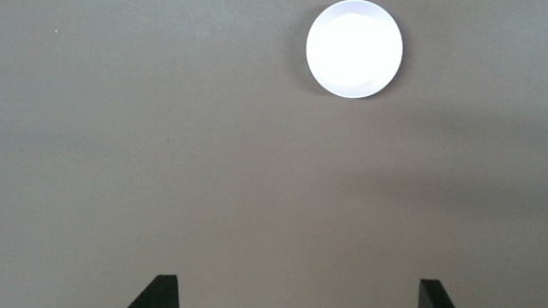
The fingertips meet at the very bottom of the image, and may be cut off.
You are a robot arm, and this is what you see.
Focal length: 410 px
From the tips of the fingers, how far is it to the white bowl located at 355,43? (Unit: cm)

Looks like 42.7 centimetres.

